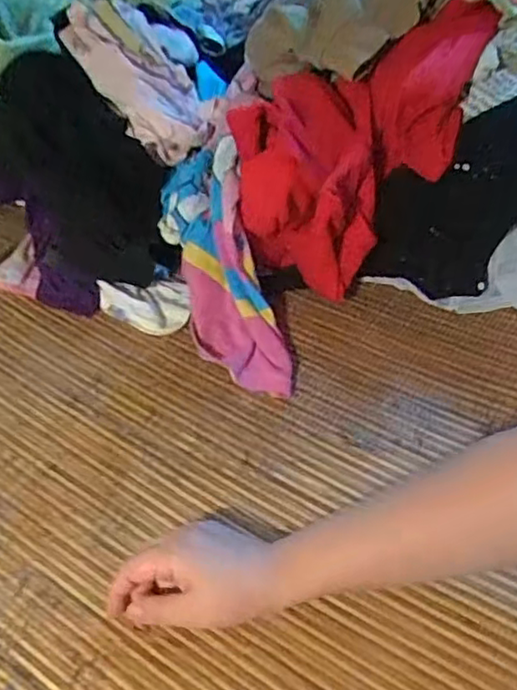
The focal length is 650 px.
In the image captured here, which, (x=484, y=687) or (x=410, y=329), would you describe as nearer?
(x=484, y=687)

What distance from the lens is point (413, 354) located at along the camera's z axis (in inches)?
24.18

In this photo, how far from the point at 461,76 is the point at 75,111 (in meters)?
0.410

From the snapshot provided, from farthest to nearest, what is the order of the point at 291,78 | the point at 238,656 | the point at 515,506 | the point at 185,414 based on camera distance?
the point at 291,78, the point at 185,414, the point at 238,656, the point at 515,506

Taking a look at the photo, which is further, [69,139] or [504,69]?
[69,139]

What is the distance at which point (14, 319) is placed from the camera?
0.655 meters

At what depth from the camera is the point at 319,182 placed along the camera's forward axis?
593 millimetres

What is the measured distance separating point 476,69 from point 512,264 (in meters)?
0.193

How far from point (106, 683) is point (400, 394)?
0.329 meters

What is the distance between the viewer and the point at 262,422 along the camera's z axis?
0.572m

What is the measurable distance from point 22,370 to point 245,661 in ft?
1.110

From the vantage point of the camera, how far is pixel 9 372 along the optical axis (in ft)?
2.026

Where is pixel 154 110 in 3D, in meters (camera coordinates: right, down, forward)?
(-0.105, -0.237, 0.660)

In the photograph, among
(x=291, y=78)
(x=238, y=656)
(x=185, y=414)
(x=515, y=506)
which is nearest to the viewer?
(x=515, y=506)

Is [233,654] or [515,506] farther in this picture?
[233,654]

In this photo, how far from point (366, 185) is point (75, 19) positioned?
35.3 centimetres

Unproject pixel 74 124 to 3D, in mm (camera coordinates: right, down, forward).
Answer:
(-204, -245, 726)

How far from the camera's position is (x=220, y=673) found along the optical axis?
1.443 feet

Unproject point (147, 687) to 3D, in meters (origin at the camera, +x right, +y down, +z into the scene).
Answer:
(-0.075, 0.229, 0.435)

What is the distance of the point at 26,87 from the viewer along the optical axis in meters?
0.787

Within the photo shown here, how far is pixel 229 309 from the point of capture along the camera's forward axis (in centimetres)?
62.8

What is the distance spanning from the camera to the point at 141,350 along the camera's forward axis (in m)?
0.632

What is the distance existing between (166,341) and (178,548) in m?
0.236
